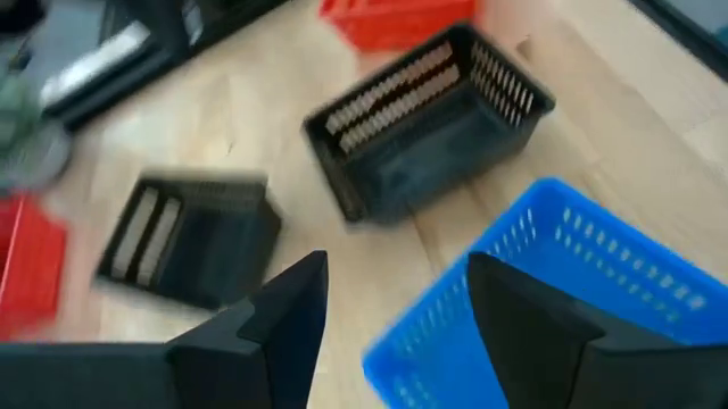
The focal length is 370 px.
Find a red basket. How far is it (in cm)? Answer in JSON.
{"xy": [31, 236], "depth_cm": 40.3}
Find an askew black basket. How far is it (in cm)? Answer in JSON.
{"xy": [440, 115], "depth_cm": 31.6}
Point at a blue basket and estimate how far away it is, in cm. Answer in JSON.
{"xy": [557, 236], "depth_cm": 23.3}
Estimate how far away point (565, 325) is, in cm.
6.4
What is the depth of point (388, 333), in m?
0.204
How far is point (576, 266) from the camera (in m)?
0.229
